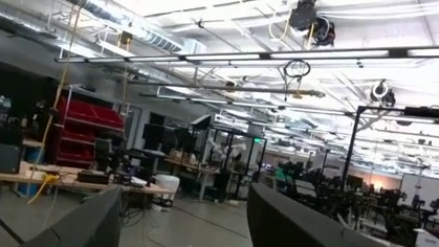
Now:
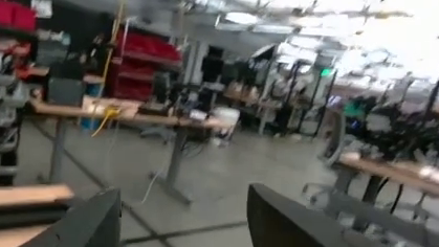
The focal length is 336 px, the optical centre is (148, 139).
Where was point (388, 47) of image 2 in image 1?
[308, 119]
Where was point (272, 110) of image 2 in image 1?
[211, 175]
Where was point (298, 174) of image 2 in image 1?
[237, 239]
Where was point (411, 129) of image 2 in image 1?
[332, 194]
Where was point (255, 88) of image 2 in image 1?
[194, 154]
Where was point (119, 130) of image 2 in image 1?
[58, 196]
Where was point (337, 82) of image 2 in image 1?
[268, 148]
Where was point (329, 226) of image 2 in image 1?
on the gripper
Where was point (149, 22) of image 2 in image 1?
[93, 89]
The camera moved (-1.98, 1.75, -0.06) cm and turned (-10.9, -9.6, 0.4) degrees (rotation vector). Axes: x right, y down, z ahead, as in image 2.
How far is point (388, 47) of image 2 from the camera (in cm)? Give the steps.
Match in image 1: (308, 119)
Lens distortion: small
Corrected for the turn = (308, 119) rotated by (10.9, 9.6, -0.4) degrees = (390, 46)
Shift in x = 390 − 388 = 2 px, too small to triangulate
Estimated depth ≈ 481.5 cm
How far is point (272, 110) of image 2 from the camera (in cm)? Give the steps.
Match in image 1: (211, 175)
Lens distortion: small
Corrected for the turn = (211, 175) rotated by (10.9, 9.6, -0.4) degrees = (272, 110)
Shift in x = 272 − 272 = 0 px, too small to triangulate
Estimated depth ≈ 572.2 cm
